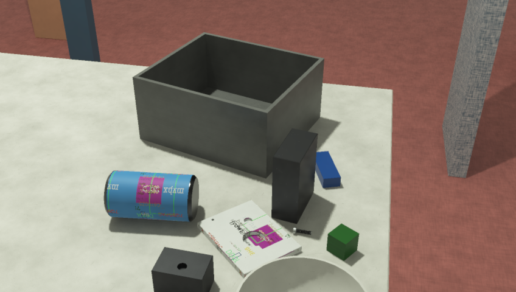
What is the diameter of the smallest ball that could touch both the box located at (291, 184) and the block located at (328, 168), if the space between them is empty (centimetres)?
2 cm
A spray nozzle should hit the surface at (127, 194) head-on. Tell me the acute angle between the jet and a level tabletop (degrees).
37 deg
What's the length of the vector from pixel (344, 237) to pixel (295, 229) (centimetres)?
8 cm
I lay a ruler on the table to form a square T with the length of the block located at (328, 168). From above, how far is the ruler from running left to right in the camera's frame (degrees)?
10 deg
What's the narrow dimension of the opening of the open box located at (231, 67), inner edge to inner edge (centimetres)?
20 cm
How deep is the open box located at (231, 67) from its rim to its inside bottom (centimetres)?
11 cm
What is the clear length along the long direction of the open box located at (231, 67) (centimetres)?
23 cm
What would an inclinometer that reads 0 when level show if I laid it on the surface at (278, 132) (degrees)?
90 deg
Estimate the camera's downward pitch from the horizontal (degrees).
33 deg
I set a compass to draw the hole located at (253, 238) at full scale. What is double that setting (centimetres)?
3 cm
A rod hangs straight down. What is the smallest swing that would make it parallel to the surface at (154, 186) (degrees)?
62 deg
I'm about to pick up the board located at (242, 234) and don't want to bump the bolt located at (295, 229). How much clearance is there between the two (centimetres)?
1 cm
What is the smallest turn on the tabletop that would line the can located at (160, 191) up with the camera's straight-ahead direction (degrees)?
85 deg
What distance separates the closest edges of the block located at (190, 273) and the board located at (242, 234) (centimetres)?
3 cm
